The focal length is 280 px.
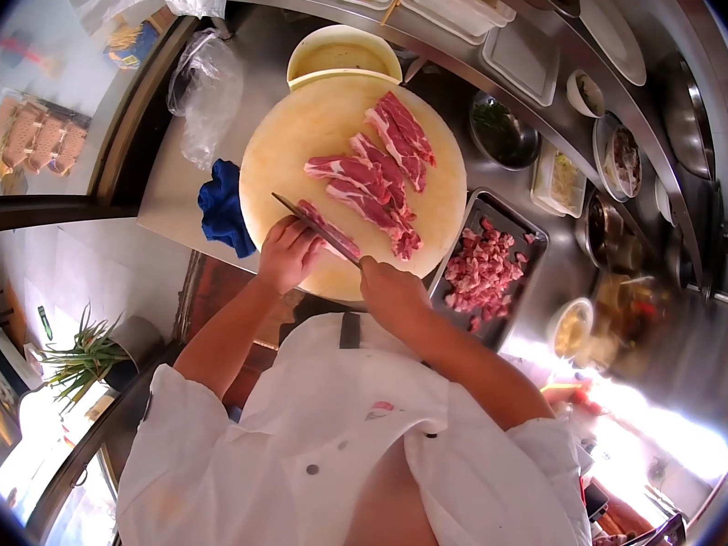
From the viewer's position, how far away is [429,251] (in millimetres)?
582

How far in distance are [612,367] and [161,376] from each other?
4.779ft

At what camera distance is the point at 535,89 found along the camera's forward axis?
0.39 m

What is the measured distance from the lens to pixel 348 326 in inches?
19.05

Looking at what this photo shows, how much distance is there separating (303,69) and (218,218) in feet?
1.28

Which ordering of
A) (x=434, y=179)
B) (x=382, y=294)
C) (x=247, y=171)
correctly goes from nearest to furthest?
(x=382, y=294) < (x=247, y=171) < (x=434, y=179)

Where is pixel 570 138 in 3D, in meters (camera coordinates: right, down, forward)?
(0.434, -0.275, 0.421)

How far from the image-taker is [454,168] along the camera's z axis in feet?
1.82

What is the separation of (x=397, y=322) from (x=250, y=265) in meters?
0.36

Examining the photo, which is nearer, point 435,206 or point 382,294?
point 382,294

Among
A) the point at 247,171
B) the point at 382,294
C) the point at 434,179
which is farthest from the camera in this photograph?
the point at 434,179

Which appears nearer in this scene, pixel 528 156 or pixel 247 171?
pixel 247 171

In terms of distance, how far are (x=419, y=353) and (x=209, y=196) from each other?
0.51 metres

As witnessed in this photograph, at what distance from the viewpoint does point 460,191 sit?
57.0cm

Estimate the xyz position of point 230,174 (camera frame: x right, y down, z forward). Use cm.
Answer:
(-27.7, -20.2, 51.1)

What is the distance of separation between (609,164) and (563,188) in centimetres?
26.0

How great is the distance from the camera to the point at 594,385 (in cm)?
226.4

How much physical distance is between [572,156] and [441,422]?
60.6 cm

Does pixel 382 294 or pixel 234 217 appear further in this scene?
pixel 234 217

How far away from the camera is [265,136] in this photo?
475 mm

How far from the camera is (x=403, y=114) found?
0.50 metres

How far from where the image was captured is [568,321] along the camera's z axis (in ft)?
2.37

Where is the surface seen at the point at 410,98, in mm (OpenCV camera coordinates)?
(98, -367, 509)
